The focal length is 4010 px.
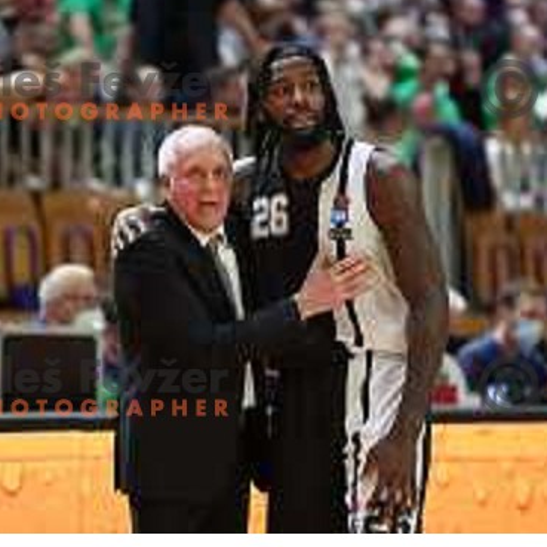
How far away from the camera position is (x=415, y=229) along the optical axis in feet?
32.1

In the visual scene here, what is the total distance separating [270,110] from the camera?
9.84m

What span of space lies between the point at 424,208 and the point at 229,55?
4.37 feet

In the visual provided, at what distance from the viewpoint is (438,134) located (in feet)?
46.7

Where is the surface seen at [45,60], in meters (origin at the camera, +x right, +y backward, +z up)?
(-0.75, -13.08, 0.70)

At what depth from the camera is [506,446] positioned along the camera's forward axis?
36.8ft

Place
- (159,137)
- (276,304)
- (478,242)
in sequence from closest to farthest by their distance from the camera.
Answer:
1. (276,304)
2. (159,137)
3. (478,242)

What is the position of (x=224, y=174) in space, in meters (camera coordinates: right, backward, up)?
(-0.12, -9.90, 0.25)

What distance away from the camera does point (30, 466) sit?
1087 cm

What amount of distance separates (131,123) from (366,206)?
235cm

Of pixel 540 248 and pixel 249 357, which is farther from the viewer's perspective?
pixel 540 248

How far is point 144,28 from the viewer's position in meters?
13.6

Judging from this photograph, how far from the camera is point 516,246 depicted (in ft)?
44.8

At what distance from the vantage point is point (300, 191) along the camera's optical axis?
9795mm

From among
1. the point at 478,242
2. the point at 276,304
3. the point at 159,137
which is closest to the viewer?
the point at 276,304

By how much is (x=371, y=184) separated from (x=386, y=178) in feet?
0.13

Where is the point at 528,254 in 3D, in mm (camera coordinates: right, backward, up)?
(864, -13605, 65)

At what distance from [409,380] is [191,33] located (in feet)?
13.6

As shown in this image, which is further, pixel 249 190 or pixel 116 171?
pixel 116 171

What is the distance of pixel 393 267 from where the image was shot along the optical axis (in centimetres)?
973

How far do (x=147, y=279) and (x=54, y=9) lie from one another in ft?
13.5

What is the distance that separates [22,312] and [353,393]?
7.88 feet

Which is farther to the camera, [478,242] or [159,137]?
[478,242]
